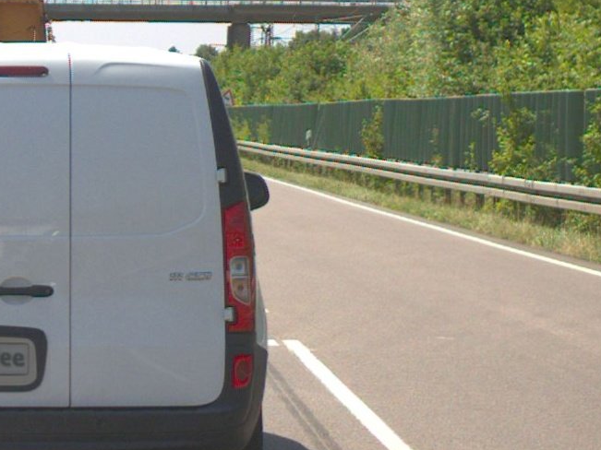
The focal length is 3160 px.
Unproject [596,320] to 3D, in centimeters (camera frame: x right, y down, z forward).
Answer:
(220, 71, 2386)

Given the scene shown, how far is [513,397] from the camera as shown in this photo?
17277 mm

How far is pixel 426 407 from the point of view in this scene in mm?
16776

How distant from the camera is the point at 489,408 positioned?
16706 mm

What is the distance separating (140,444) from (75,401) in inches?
11.2

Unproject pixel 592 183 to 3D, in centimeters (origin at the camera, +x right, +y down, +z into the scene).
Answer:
(366, -52, 4020)

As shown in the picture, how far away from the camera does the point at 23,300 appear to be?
11275 millimetres

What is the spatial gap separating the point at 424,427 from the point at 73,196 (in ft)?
15.2

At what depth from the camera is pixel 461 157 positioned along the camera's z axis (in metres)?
56.6

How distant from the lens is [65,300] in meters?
11.2

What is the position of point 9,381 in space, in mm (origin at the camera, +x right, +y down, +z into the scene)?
(-1038, 556, 11294)

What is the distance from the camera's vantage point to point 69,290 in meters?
11.3

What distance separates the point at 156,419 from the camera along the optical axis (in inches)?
447

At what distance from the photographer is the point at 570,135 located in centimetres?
4409
